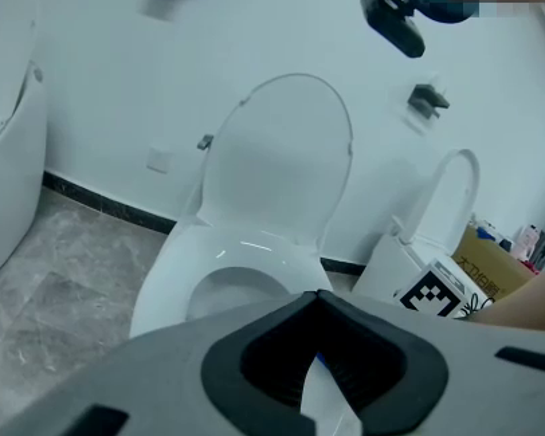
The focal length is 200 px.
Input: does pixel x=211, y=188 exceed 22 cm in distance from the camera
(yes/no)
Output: yes
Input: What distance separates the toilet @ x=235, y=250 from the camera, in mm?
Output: It's about 444 mm away.
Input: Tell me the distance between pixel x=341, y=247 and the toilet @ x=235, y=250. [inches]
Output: They're about 31 in apart.
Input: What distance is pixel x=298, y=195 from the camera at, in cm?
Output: I'd estimate 51 cm.
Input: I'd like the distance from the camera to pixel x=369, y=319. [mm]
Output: Maybe 74 mm.
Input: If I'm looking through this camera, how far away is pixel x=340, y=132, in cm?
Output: I'd estimate 46 cm.
